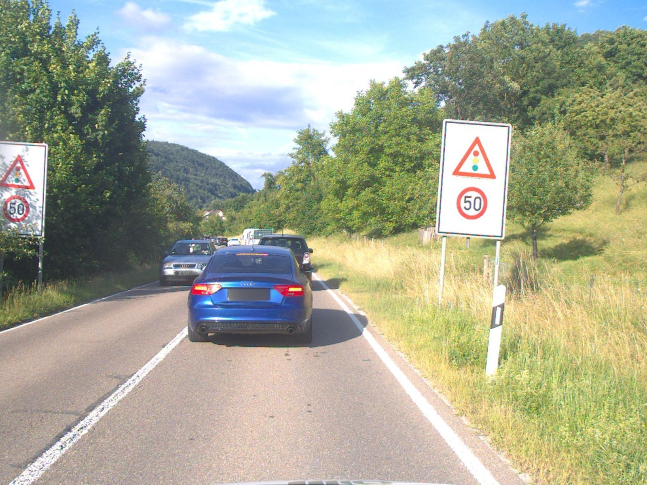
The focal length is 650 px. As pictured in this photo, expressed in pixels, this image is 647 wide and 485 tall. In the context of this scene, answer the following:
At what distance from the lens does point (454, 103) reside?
72000mm

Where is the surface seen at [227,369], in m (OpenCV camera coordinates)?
(-1.12, 1.42, 7.65)

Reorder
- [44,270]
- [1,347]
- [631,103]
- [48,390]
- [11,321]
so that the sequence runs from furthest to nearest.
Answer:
[631,103]
[44,270]
[11,321]
[1,347]
[48,390]

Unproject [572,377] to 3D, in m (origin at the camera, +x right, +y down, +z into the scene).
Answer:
(2.54, 1.31, 6.73)

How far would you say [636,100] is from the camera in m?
55.4

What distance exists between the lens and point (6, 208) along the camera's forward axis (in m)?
14.4

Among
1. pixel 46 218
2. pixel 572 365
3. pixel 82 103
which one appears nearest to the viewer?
pixel 572 365

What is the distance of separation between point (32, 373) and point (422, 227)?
3572cm

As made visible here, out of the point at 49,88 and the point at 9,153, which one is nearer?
the point at 9,153

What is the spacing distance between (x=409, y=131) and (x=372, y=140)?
284 centimetres

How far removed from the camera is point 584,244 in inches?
1151

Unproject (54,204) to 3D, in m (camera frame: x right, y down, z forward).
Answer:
(-7.17, -0.96, 17.21)

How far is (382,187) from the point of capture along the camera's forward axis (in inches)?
1883

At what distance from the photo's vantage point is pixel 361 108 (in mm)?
50706

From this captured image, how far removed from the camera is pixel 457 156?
11929 millimetres

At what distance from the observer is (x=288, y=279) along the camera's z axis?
8.87m

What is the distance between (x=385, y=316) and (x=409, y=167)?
36.8 metres

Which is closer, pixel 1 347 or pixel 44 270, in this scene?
pixel 1 347

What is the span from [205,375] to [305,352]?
6.06ft

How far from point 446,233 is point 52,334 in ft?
22.7

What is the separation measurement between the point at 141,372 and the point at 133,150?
1565cm

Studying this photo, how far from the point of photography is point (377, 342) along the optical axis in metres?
9.82
